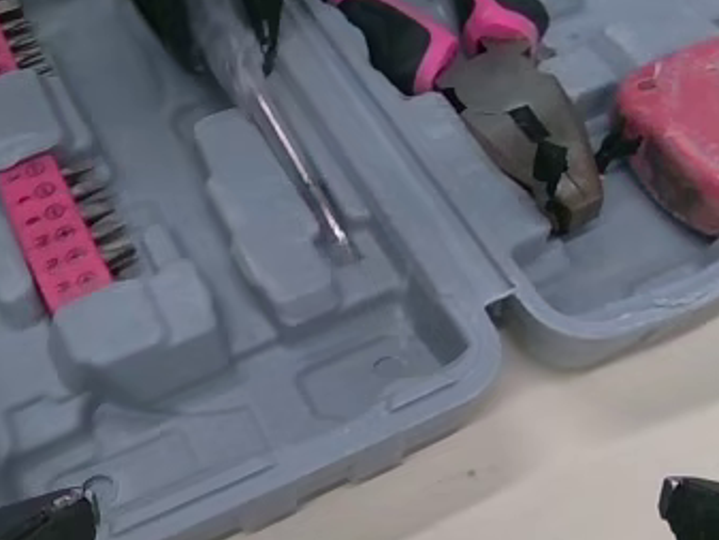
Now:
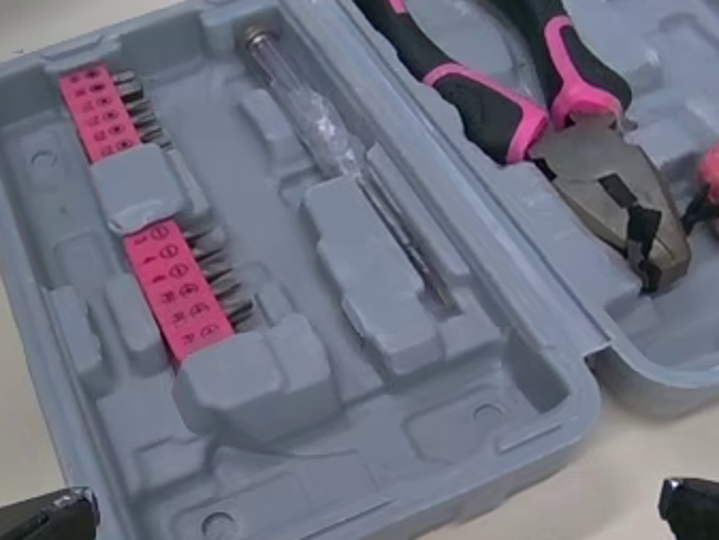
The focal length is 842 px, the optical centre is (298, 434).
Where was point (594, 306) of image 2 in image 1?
[499, 250]
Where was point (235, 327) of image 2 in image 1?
[116, 275]
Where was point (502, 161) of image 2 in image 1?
[408, 91]
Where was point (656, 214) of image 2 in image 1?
[561, 150]
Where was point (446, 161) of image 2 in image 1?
[350, 93]
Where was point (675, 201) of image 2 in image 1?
[589, 136]
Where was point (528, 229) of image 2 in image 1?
[432, 166]
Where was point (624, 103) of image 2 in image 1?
[540, 28]
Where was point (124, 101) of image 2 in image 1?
[0, 20]
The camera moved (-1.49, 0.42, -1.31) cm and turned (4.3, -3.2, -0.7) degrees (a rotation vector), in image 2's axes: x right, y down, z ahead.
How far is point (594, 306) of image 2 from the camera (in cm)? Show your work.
In image 1: (499, 250)
Lens distortion: small
With the camera's turn undone = (499, 250) rotated by (-4.3, 3.2, 0.7) degrees = (548, 316)
Parallax in x = 548 - 594 = -46 px
Pixels from centre = 548 - 298 = 250 px
Depth = (focal length * move right - pixels from centre * move ahead) / parallax = (842 * (-1.49) - 250 * (-1.31)) / (-46) = (-1254.58 - (-327.5)) / (-46) = -927.08 / (-46) = 20.2 cm
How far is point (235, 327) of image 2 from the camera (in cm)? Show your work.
In image 1: (116, 275)
Lens distortion: small
With the camera's turn undone = (116, 275) rotated by (-4.3, 3.2, 0.7) degrees = (168, 339)
Parallax in x = 168 - 235 = -67 px
Pixels from centre = 168 - 298 = -130 px
Depth = (focal length * move right - pixels from centre * move ahead) / parallax = (842 * (-1.49) - (-130) * (-1.31)) / (-67) = (-1254.58 - 170.3) / (-67) = -1424.88 / (-67) = 21.3 cm
